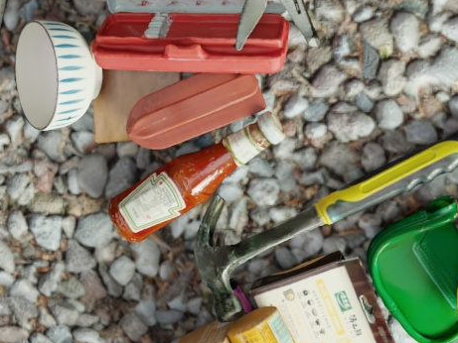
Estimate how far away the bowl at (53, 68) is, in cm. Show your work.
Opposite edges: (58, 21), (58, 129)
Real span parallel to the image plane ≈ 11.4 cm
Span in pixels = 129 - 21 = 108 px
Focal length ≈ 910 px
Distance from the camera = focal length · real span / span in pixels = 910 · 11.4 / 108 = 96.1 cm
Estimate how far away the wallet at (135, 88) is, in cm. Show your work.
Opposite edges: (102, 79), (179, 79)
Real span parallel to the image plane ≈ 8.4 cm
Span in pixels = 179 - 102 = 77 px
Distance from the camera = focal length · real span / span in pixels = 910 · 8.4 / 77 = 99.3 cm
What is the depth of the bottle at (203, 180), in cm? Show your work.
Opposite edges: (115, 227), (281, 124)
Real span parallel to the image plane ≈ 20.6 cm
Span in pixels = √((281 - 115)² + (227 - 124)²) = 195 px
Distance from the camera = focal length · real span / span in pixels = 910 · 20.6 / 195 = 96.1 cm
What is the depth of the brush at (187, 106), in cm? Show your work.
Opposite edges: (125, 131), (259, 80)
Real span parallel to the image plane ≈ 14.7 cm
Span in pixels = √((259 - 125)² + (131 - 80)²) = 143 px
Distance from the camera = focal length · real span / span in pixels = 910 · 14.7 / 143 = 93.5 cm
